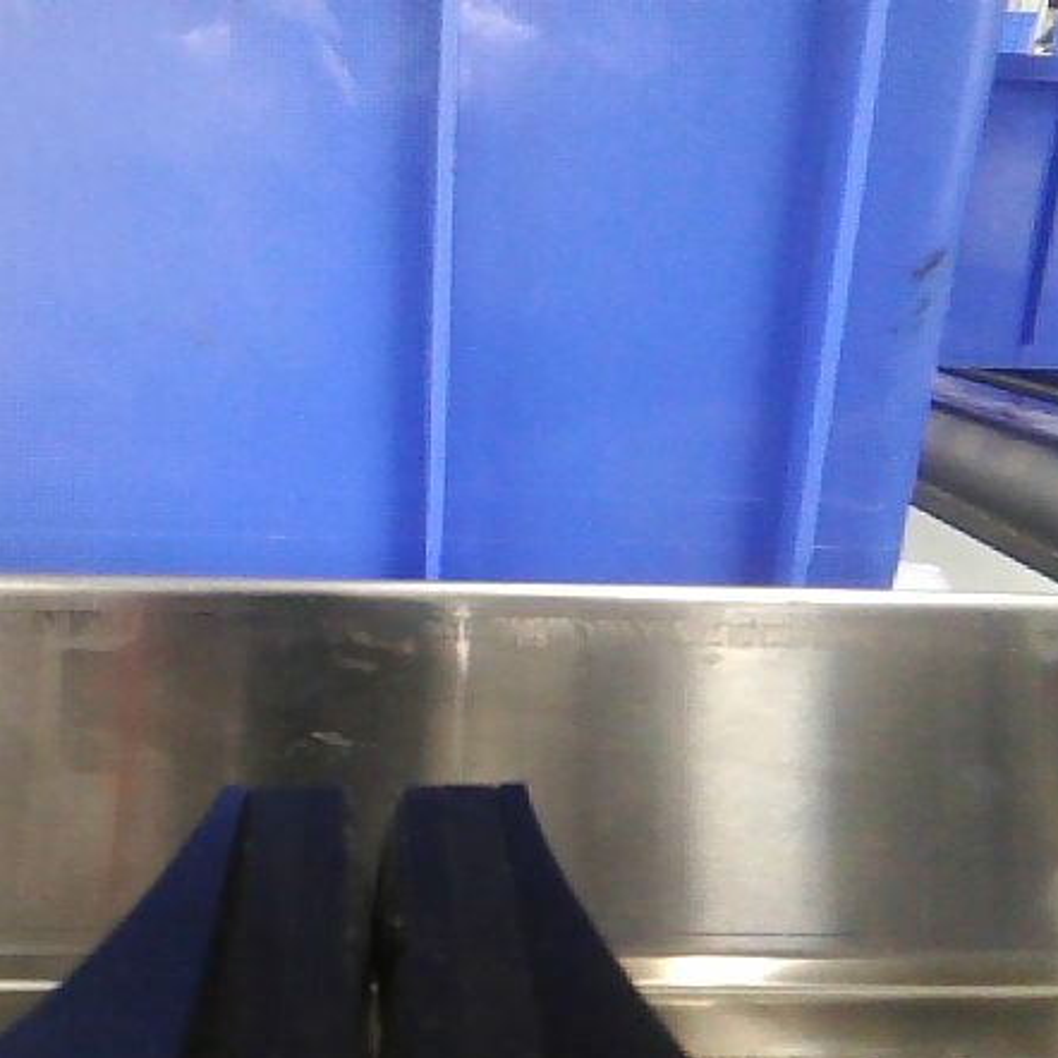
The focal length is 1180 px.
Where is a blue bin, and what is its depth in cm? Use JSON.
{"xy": [1054, 240], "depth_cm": 66.4}
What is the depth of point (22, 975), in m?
0.21
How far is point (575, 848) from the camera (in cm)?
21.5
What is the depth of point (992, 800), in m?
0.21
